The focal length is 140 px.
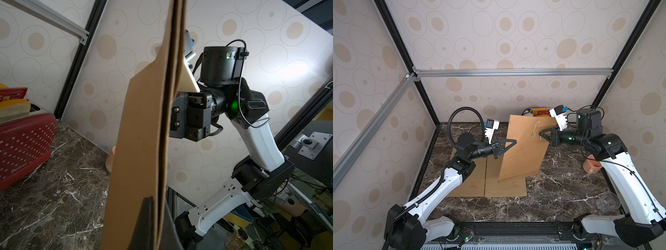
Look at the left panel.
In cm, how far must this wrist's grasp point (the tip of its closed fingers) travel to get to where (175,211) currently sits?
68.2

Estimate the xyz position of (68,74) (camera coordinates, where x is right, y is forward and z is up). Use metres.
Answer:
(-0.509, 0.677, 0.244)

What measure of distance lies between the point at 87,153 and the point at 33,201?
28.1 centimetres

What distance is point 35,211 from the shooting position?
34.7 centimetres

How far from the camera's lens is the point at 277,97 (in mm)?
681

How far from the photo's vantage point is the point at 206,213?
45.6cm

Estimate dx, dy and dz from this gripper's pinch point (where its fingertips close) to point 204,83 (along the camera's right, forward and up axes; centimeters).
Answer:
(8.2, 18.5, 12.6)

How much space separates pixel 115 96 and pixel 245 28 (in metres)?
0.651

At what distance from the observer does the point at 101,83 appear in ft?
2.313

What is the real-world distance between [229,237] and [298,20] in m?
0.941

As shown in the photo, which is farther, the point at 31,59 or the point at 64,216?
the point at 31,59

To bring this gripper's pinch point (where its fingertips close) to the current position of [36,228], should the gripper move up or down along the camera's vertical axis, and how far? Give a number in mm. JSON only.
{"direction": "down", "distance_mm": 195}

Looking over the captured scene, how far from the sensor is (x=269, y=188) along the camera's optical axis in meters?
0.415

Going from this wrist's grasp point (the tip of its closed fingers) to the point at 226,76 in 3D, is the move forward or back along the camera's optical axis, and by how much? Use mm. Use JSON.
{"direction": "forward", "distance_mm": 162}

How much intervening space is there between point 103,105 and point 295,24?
91.3 cm

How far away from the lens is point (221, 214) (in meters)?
0.450

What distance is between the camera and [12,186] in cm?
35.5

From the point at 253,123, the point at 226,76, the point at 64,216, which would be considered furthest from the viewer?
the point at 64,216

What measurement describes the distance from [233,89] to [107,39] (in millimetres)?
648

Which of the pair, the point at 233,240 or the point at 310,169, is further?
the point at 233,240

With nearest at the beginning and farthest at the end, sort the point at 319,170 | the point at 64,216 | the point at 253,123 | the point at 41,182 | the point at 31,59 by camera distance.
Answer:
the point at 253,123, the point at 64,216, the point at 41,182, the point at 31,59, the point at 319,170

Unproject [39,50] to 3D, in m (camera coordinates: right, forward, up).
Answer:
(-0.482, 0.487, 0.265)

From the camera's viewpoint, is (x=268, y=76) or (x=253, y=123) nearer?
(x=253, y=123)

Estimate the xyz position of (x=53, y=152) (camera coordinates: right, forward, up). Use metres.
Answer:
(-0.455, 0.522, -0.102)

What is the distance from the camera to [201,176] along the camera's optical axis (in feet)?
2.585

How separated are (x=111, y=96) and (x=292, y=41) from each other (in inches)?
32.93

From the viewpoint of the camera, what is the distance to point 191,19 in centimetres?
62.9
